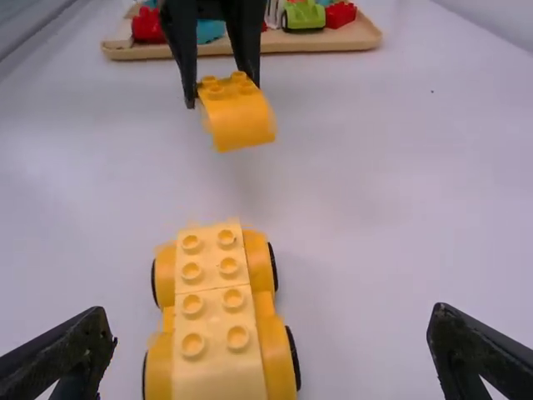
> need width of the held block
33 millimeters
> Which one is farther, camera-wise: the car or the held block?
the held block
